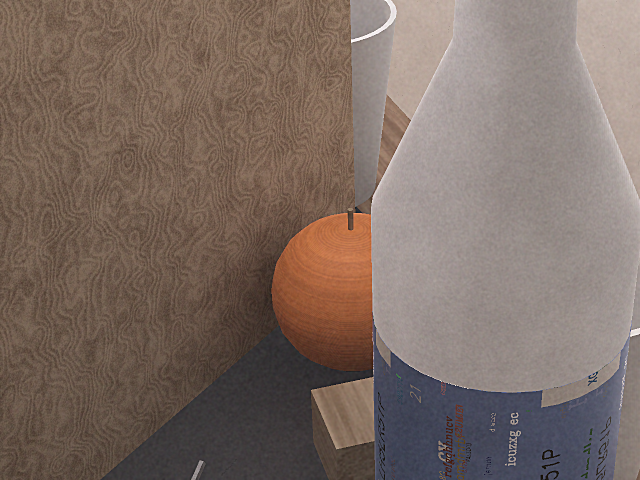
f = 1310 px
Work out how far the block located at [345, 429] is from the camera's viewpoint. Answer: 0.527 m or so.
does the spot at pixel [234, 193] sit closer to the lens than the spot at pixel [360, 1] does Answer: Yes.
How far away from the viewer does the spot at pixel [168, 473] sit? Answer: Approximately 0.551 m.
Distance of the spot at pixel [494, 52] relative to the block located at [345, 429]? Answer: It comes to 0.237 m.
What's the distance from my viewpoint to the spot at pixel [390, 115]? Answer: About 0.816 m from the camera.
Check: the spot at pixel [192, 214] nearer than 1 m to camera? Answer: Yes.
